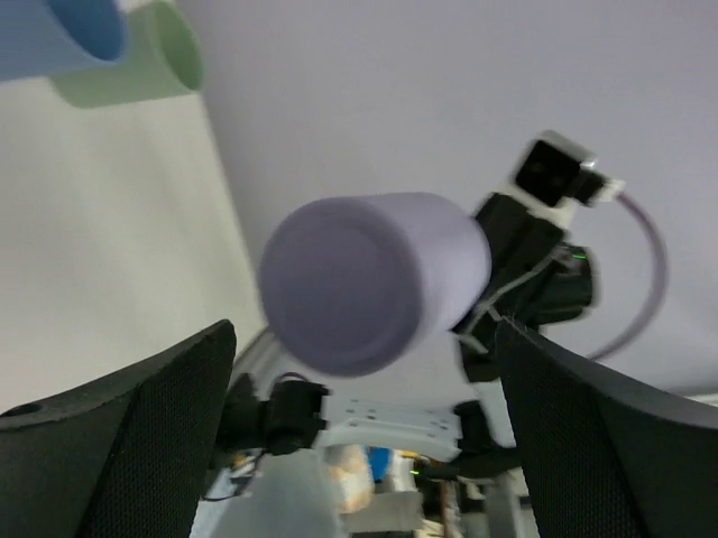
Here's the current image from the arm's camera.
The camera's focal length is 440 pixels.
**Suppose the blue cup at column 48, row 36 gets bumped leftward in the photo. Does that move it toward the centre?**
No

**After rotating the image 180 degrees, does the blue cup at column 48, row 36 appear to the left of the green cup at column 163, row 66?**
No

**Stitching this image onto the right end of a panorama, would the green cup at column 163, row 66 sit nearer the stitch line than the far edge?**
Yes

